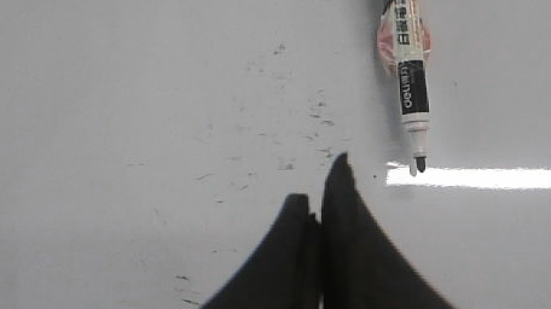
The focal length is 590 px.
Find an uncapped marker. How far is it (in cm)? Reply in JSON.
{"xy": [404, 42], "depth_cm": 31.5}
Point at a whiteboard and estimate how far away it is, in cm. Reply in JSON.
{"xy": [119, 17], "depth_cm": 34.9}
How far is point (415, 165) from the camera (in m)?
0.329
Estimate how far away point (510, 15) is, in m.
0.341
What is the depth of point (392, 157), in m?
0.330
